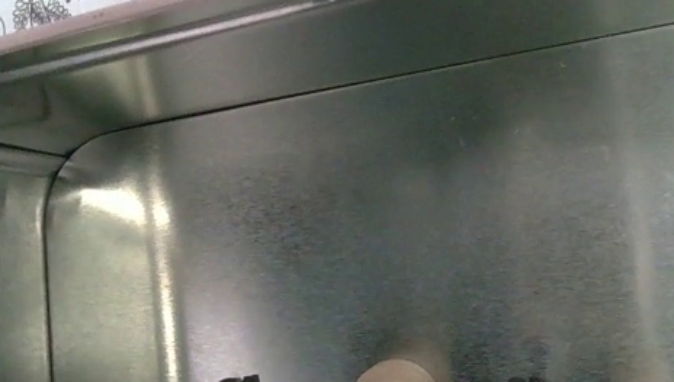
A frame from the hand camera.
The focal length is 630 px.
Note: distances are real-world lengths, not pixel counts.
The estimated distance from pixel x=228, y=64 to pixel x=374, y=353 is 2.4 inches.
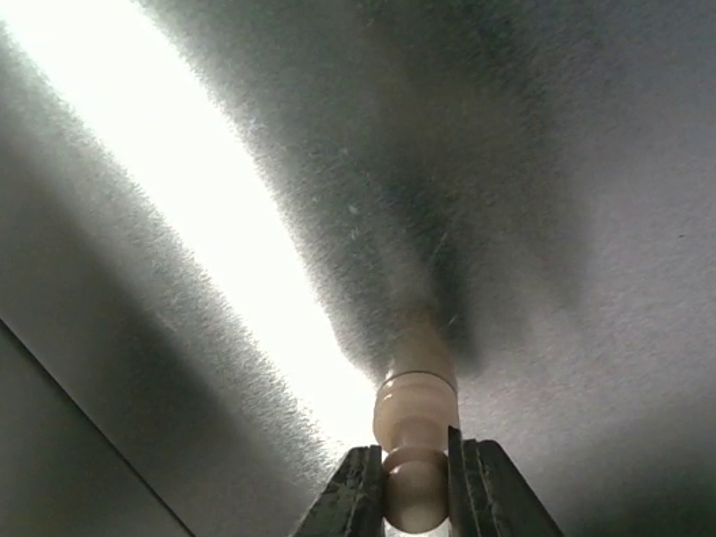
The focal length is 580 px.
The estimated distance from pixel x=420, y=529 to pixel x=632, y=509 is 2.2 inches.
